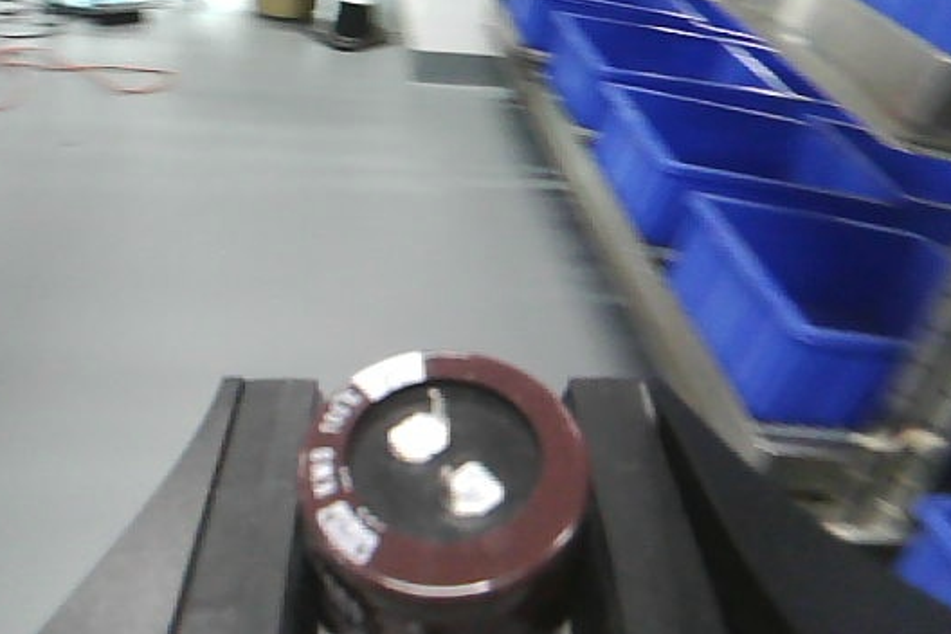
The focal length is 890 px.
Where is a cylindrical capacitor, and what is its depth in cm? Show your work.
Position in the image: (447, 469)
Endpoints: (303, 507), (584, 507)
Apparent size = 584 - 303 = 281 px
Actual size ≈ 3.0 cm
Distance = focal length × actual size / apparent size = 890 × 3.0 / 281 = 9.5 cm
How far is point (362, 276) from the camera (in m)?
1.867
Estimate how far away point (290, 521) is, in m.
0.097
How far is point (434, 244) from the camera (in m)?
1.969
